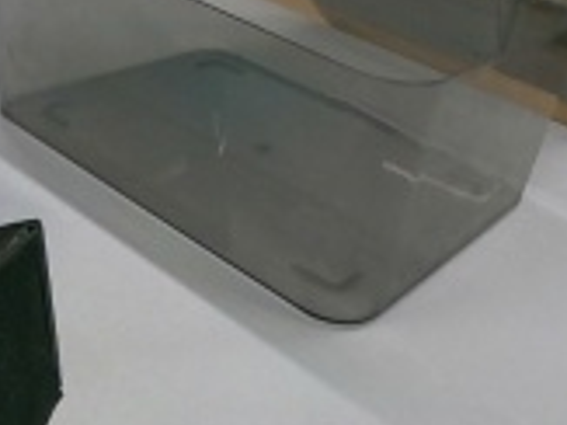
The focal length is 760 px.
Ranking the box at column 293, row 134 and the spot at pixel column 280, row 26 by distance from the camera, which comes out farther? The spot at pixel column 280, row 26.
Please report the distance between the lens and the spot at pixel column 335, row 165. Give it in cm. 24.5 centimetres.
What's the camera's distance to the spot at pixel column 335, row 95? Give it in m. 0.235 metres.
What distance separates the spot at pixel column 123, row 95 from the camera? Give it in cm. 30.4 centimetres.
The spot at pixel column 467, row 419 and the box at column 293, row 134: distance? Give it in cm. 11.1 centimetres.
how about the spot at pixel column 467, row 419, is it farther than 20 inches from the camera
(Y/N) N.
